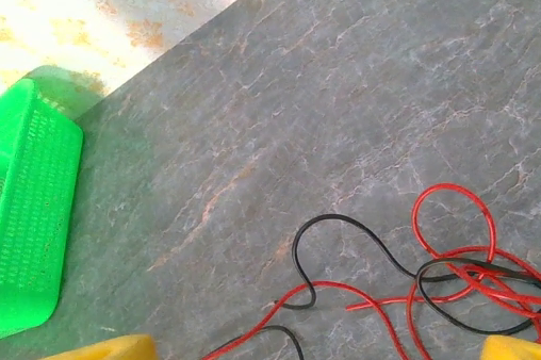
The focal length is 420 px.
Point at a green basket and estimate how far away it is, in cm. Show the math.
Pixel: (26, 144)
Edges: (27, 80), (27, 328)
Apparent size = 328 - 80 = 248 px
Physical size ≈ 33.7 cm
Depth = focal length * physical size / apparent size = 420 * 33.7 / 248 = 57.1 cm
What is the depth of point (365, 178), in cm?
33.2
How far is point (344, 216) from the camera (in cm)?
32.9
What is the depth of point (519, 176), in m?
0.266
